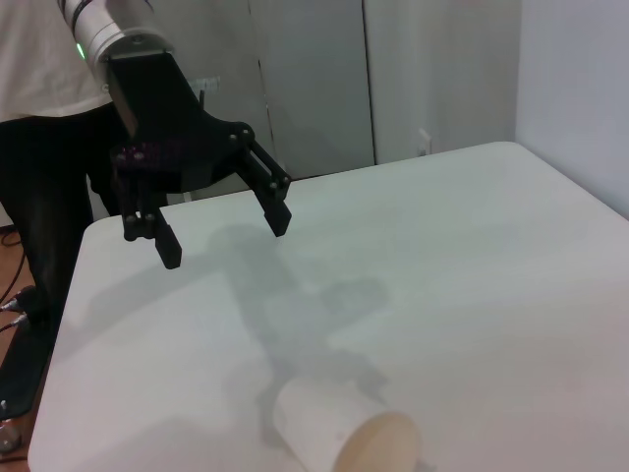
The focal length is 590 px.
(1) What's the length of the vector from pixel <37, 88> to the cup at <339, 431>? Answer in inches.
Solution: approx 38.4 in
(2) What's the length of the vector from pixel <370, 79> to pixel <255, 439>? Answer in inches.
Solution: approx 59.7 in
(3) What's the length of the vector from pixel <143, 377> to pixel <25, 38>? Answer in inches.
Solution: approx 32.9 in
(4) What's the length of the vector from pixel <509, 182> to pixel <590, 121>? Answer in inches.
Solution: approx 4.6 in
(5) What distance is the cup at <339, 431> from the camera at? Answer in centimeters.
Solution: 45.3 cm or so.
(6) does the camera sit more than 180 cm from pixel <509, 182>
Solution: no
